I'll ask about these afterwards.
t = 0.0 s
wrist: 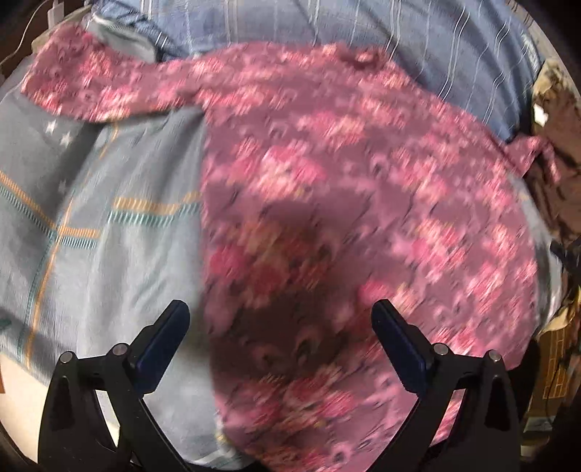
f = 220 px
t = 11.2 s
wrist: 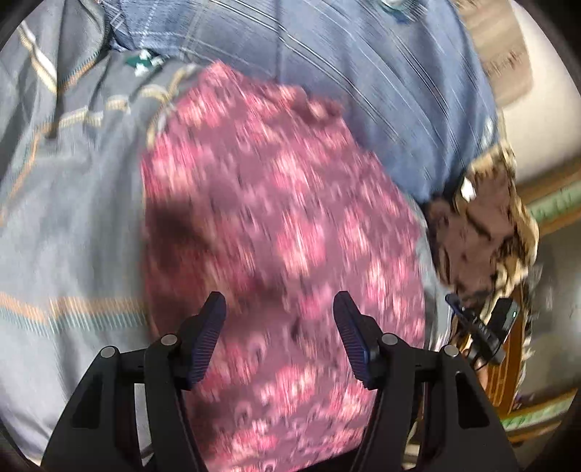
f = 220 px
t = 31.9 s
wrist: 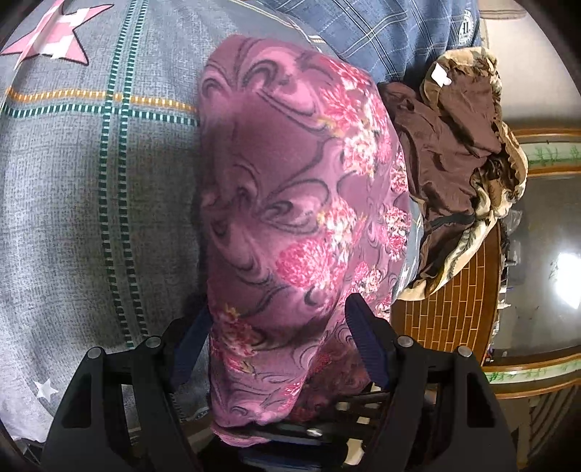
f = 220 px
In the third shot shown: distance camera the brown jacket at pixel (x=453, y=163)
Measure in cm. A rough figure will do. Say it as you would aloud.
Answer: forty-one centimetres
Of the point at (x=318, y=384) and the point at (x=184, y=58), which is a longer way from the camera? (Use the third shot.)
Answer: the point at (x=318, y=384)
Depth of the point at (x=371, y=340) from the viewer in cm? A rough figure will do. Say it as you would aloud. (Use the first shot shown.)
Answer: thirteen centimetres
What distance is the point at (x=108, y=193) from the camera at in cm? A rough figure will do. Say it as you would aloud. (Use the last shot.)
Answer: seven centimetres
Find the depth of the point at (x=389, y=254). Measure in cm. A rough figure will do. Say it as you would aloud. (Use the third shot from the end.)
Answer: fifteen centimetres
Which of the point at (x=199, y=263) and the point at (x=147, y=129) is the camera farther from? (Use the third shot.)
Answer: the point at (x=199, y=263)
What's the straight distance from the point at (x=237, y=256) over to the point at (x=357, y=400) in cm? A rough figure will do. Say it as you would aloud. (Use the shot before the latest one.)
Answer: twenty-three centimetres
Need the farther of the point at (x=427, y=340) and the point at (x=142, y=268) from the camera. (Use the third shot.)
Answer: the point at (x=427, y=340)
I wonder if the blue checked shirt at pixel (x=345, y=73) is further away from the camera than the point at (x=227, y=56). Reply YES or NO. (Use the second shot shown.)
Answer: YES
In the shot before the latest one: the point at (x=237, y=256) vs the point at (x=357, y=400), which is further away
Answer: the point at (x=357, y=400)
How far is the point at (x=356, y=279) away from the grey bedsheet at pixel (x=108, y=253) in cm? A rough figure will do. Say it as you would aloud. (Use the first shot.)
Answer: twenty centimetres
